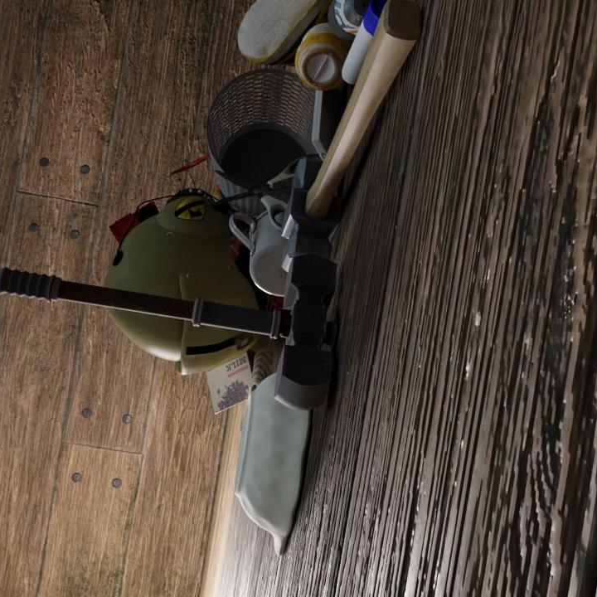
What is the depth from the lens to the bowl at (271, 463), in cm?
81.4
